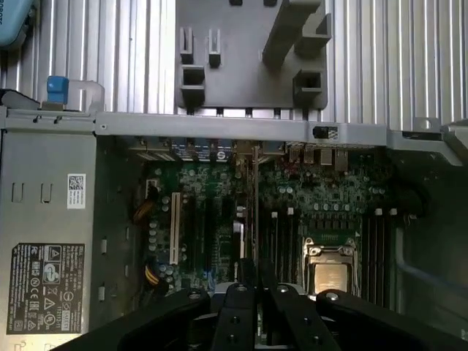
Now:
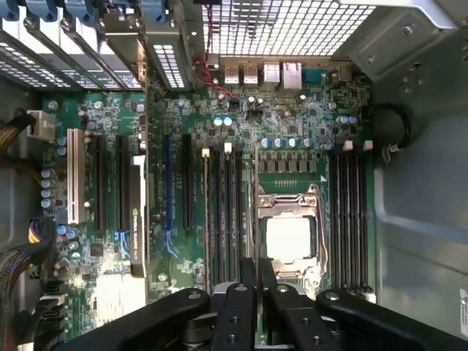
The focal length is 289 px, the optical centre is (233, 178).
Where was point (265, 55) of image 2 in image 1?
[323, 147]
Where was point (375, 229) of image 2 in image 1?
[395, 276]
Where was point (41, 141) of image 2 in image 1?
hidden
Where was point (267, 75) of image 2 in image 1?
[322, 159]
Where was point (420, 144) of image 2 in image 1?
[434, 220]
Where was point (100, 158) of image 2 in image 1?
[194, 214]
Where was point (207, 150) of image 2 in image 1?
[276, 212]
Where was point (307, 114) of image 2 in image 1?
[347, 184]
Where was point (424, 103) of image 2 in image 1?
[438, 193]
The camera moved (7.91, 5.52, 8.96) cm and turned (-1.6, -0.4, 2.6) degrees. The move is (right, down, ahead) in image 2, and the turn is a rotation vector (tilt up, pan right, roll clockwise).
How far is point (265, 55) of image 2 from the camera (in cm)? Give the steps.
In image 1: (323, 147)
Lens distortion: small
Corrected for the turn = (323, 147) rotated by (1.6, 0.4, -2.6) degrees = (324, 135)
Parallax in y = 135 - 55 = 80 px
Pixels from centre = 135 - 178 = -43 px
Depth = (focal length * move down - pixels from centre * move ahead) / parallax = (289 * 5.52 - (-43) * 8.96) / 80 = (1595.28 - (-385.28)) / 80 = 1980.56 / 80 = 24.8 cm
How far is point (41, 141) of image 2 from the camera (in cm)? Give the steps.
In image 1: hidden, so can't triangulate
Estimated depth ≈ 26.5 cm
